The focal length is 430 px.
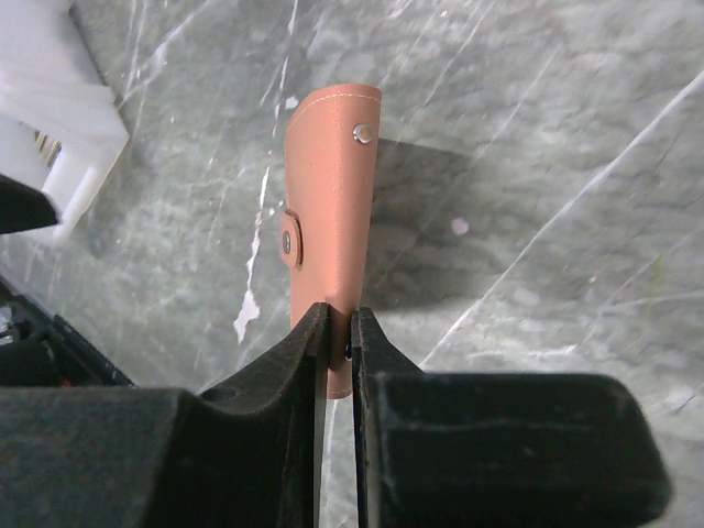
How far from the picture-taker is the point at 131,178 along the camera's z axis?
12.65 inches

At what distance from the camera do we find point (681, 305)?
0.480 feet

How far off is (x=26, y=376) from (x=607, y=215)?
475mm

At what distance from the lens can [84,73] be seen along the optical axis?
315mm

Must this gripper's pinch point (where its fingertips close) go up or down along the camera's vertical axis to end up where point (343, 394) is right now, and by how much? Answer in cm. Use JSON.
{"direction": "down", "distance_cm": 3.0}

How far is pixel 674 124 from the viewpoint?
0.460ft

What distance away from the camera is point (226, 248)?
27.3cm

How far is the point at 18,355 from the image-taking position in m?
0.396

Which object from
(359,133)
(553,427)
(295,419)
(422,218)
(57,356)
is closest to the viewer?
(553,427)

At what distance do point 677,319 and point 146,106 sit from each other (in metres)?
0.323

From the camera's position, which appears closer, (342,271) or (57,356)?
(342,271)

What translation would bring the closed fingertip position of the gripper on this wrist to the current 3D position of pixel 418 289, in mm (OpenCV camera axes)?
(30, -3, 52)

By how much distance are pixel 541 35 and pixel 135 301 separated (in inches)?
12.99

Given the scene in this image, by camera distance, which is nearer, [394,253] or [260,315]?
[394,253]

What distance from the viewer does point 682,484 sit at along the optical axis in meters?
0.154

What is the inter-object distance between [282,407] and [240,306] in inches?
8.55

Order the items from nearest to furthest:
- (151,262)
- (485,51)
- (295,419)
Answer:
(295,419)
(485,51)
(151,262)

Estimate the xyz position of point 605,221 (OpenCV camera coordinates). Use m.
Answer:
(0.089, -0.014, 0.155)

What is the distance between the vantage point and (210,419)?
4.3 cm

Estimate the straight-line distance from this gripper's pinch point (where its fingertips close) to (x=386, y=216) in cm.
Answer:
6.9

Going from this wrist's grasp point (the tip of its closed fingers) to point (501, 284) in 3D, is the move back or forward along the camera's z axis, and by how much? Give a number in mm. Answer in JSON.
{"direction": "forward", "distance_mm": 30}

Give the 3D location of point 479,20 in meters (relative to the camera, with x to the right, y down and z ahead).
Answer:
(0.047, -0.095, 0.169)

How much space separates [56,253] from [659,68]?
0.480 meters

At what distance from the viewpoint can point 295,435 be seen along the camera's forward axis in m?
0.075

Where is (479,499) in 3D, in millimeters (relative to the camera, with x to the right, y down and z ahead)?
(8, 16, 28)

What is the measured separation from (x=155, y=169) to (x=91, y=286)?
0.153m

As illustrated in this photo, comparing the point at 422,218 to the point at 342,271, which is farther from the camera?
the point at 422,218
